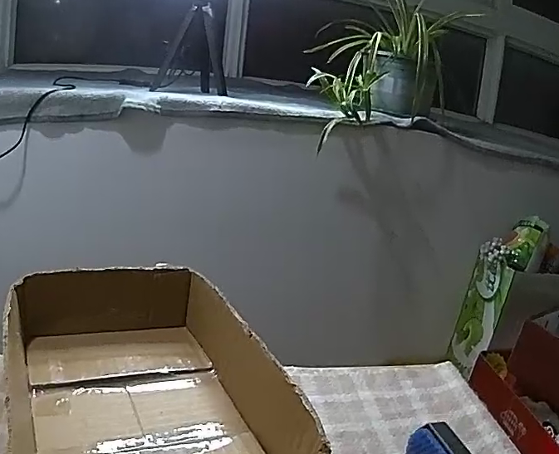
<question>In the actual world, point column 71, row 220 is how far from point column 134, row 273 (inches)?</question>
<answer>13.7 in.</answer>
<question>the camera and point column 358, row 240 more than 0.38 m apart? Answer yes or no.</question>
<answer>Yes.</answer>
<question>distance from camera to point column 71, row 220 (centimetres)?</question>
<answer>71.9 cm.</answer>
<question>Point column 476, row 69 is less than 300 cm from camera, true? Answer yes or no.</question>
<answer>Yes.</answer>
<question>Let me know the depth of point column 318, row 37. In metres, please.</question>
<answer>1.445 m.</answer>
